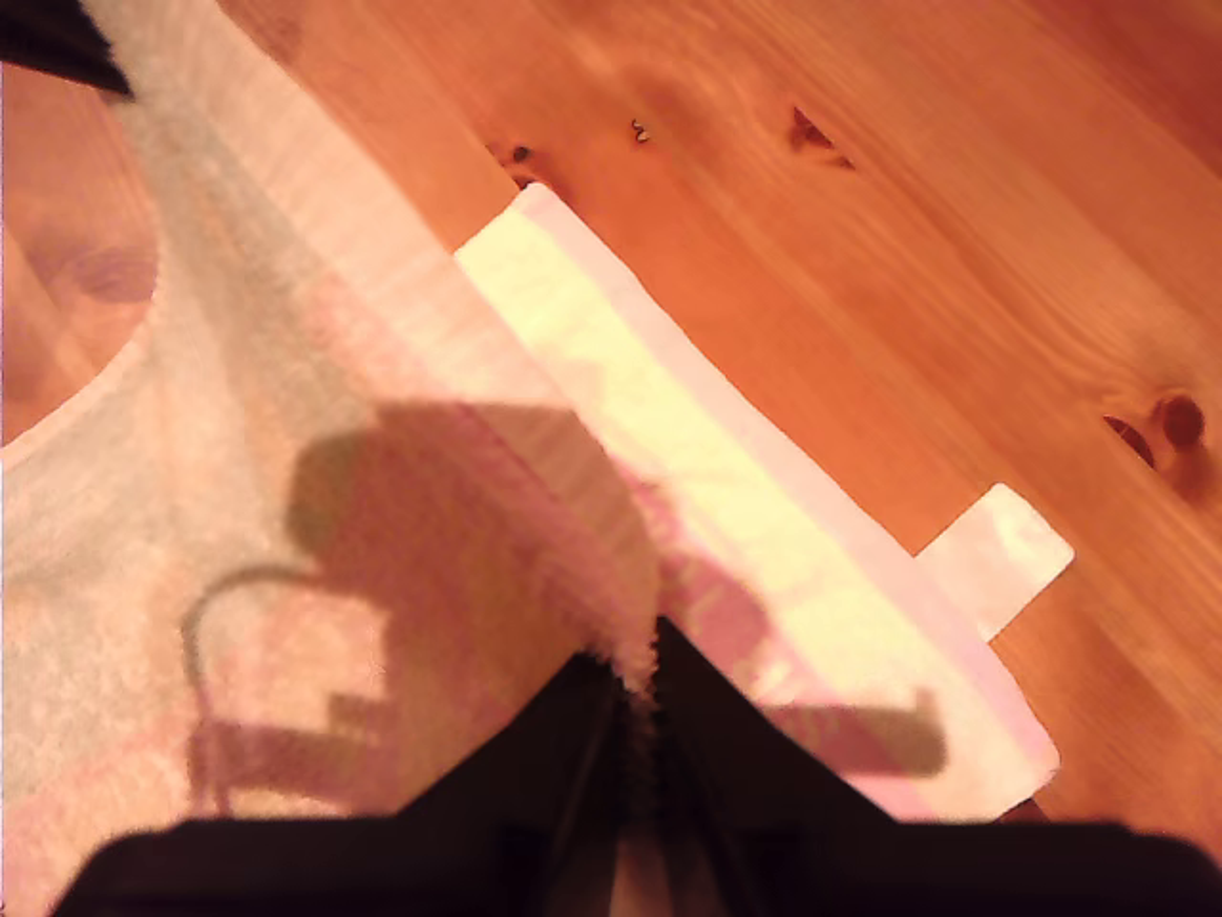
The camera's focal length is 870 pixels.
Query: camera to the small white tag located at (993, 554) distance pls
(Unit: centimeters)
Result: Approximately 24.4 cm.
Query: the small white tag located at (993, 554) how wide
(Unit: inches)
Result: 1.4 in, roughly.
